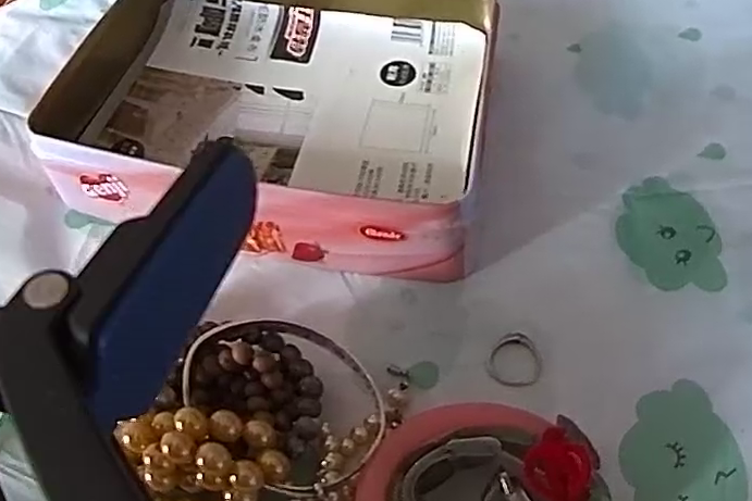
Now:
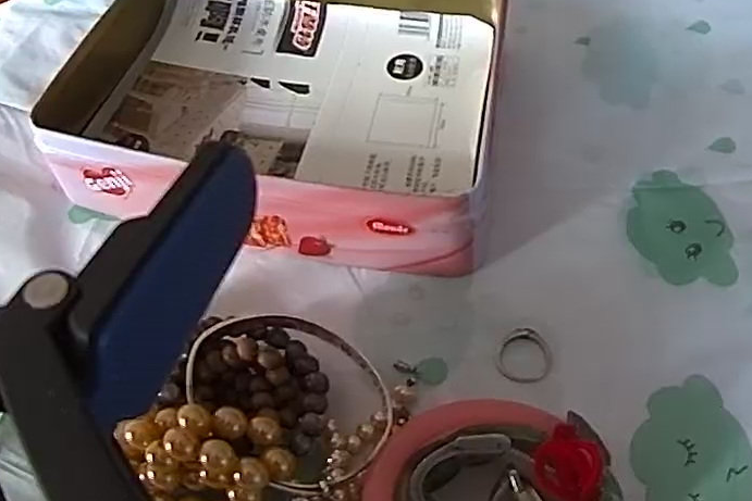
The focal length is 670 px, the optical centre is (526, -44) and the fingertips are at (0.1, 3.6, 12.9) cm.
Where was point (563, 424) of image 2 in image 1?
[553, 427]
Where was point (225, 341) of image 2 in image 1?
[221, 346]
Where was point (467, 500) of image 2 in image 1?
out of view
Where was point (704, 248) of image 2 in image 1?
[694, 254]
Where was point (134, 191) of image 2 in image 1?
[129, 197]
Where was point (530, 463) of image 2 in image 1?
[520, 466]
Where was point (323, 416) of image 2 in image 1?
[317, 420]
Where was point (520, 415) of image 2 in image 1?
[511, 418]
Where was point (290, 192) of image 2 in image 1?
[283, 199]
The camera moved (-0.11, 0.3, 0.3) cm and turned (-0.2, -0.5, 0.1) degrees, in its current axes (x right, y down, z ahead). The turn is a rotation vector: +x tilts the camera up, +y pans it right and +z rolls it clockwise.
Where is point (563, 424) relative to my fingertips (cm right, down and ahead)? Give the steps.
Same point in image 1: (553, 427)
Lens distortion: too large to triangulate
Estimated depth ≈ 16.6 cm
Right of the camera ≈ 1.1 cm
Down from the camera ≈ 14.2 cm
Offset = (right, down, depth) - fingertips = (1.1, 14.2, 16.6) - (0.1, 3.6, 12.9) = (1.0, 10.6, 3.7) cm
Between the fingers? no
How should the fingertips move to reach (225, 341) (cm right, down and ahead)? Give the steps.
Same point in image 1: (221, 346)
Lens distortion: too large to triangulate
Estimated depth ≈ 17.6 cm
Right of the camera ≈ -9.8 cm
Down from the camera ≈ 12.6 cm
Offset = (right, down, depth) - fingertips = (-9.8, 12.6, 17.6) - (0.1, 3.6, 12.9) = (-9.9, 9.0, 4.7) cm
Between the fingers? no
